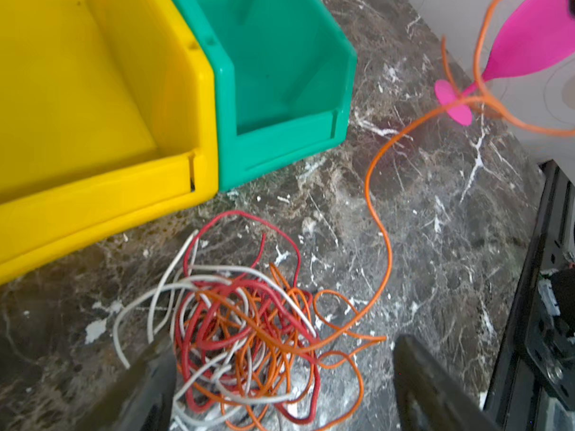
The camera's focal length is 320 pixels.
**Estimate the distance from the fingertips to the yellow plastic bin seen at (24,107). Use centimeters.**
18.8

